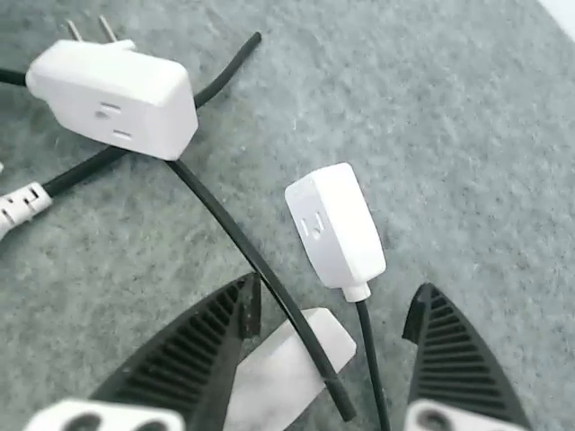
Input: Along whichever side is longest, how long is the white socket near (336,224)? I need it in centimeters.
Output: ~5.8 centimeters
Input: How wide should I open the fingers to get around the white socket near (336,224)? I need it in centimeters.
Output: ~3.2 centimeters
